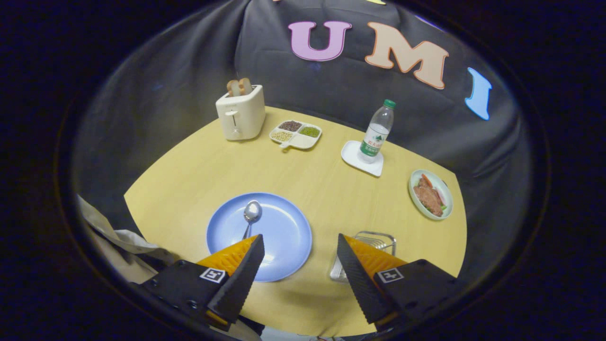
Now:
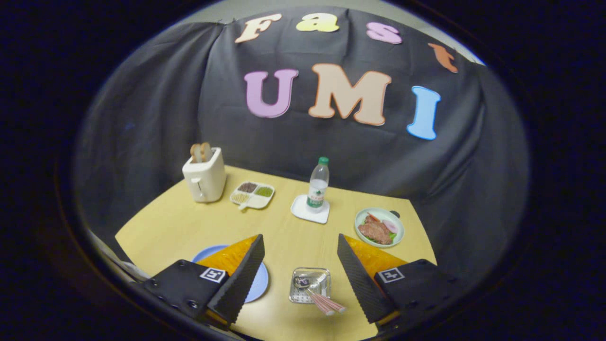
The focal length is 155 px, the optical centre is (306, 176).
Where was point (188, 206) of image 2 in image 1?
[219, 146]
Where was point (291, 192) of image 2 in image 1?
[341, 136]
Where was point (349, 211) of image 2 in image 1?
[402, 170]
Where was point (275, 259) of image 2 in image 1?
[321, 213]
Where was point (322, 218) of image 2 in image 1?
[376, 170]
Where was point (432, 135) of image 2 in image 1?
[486, 116]
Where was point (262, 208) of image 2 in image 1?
[308, 149]
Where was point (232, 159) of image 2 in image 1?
[273, 100]
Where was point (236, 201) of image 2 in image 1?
[276, 139]
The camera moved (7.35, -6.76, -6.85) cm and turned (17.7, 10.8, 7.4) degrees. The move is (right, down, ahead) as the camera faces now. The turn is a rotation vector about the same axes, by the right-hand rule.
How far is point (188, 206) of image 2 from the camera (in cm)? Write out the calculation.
In image 1: (219, 146)
Lens distortion: too large to triangulate
Depth: about 48.1 cm
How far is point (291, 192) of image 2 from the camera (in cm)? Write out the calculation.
In image 1: (341, 136)
Lens distortion: too large to triangulate
Depth: about 65.3 cm
